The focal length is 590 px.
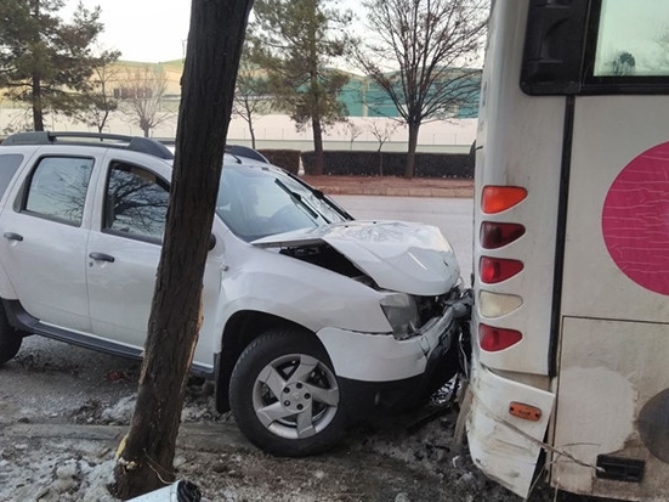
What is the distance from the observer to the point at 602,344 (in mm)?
2456

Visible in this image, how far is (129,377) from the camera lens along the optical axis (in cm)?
493

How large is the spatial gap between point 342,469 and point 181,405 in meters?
1.10

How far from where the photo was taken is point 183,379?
2872mm

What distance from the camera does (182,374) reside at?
2.86 metres

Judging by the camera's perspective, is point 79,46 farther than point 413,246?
Yes

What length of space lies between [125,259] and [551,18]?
310 cm

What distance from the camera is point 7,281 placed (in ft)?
15.7

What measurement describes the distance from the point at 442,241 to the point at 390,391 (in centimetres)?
146

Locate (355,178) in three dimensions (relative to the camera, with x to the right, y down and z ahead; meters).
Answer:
(0.91, -3.19, 25.73)

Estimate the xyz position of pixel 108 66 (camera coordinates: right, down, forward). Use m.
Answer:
(-10.42, -8.52, 27.22)

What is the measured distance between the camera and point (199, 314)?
2.86 m

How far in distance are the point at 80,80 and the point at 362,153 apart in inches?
503

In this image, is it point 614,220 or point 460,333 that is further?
point 460,333

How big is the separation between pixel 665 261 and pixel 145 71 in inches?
1514

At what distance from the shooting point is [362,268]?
3436 millimetres

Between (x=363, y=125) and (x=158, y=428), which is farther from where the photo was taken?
(x=363, y=125)

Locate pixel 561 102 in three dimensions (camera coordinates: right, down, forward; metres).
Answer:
(0.92, -0.60, 2.36)

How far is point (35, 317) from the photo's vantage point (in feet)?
15.6

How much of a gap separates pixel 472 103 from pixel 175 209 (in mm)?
24304

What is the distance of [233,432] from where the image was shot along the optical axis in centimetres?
394

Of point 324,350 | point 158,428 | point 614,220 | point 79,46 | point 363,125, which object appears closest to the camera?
point 614,220

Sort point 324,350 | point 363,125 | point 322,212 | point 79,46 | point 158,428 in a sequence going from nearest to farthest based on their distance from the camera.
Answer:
point 158,428 < point 324,350 < point 322,212 < point 79,46 < point 363,125
